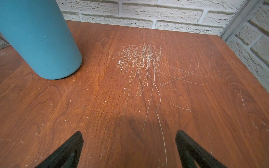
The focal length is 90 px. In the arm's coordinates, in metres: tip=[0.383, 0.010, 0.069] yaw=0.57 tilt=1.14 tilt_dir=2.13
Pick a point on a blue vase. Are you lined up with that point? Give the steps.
Blue vase: at (39, 36)
Going straight down, the gripper lands at: (130, 145)
Gap right in the picture ≈ -0.148 m
Gap up in the picture ≈ 0.128 m
Picture right, in the arm's axes = (cos(yaw), sin(yaw)) = (cos(0.57), sin(0.57)) = (0.842, 0.540)
Picture up, in the arm's axes = (-sin(yaw), cos(yaw)) = (-0.540, 0.842)
Move = gap right × picture right + gap up × picture up = -0.148 × (0.842, 0.540) + 0.128 × (-0.540, 0.842) = (-0.194, 0.028) m
Goal = tip + move = (0.383, 0.010) + (-0.194, 0.028) = (0.189, 0.038) m
Distance to move = √((-0.194)² + 0.028²) = 0.196 m
Lined up (within 0.02 m)? 0.196 ≥ 0.02, so no
